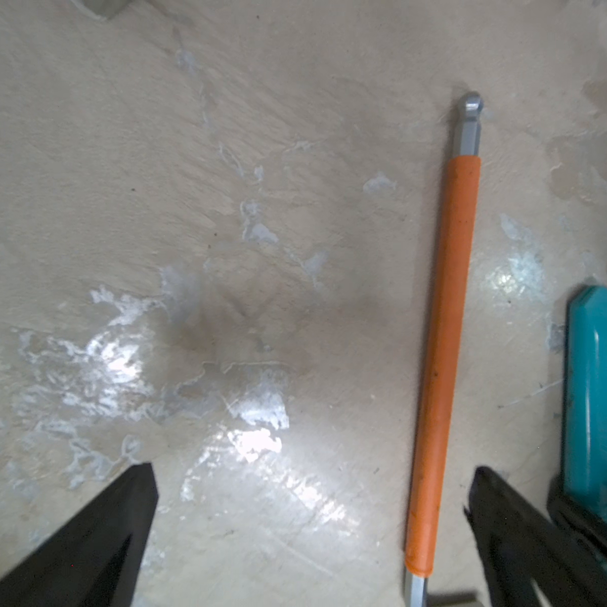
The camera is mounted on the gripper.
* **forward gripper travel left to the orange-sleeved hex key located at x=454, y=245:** 2.3 in
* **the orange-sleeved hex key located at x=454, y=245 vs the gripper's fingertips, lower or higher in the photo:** higher
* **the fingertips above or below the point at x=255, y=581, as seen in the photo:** above
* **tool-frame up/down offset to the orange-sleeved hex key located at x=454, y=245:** up by 1.8 in
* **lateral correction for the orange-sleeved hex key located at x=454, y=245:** right
